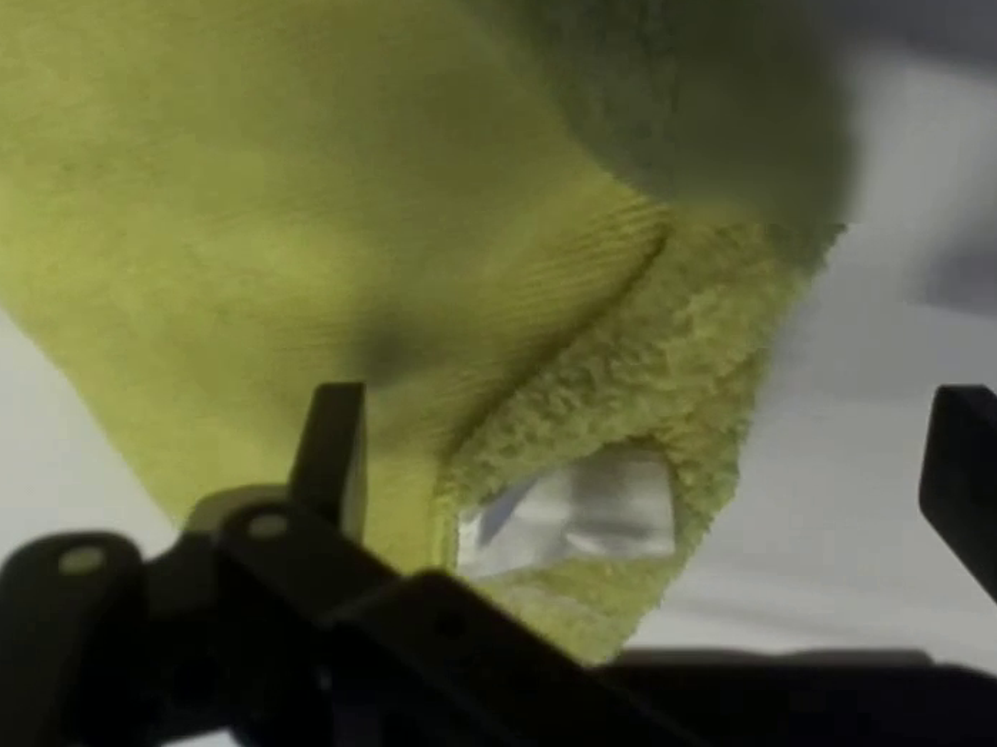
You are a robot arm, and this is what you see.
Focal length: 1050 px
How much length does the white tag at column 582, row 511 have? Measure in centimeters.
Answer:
3.5 centimeters.
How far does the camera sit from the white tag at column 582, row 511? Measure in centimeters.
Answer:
17.3 centimeters.
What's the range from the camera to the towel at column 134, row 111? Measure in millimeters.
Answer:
155 millimeters.
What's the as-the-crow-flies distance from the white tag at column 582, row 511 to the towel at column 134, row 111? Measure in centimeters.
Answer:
9.5 centimeters.
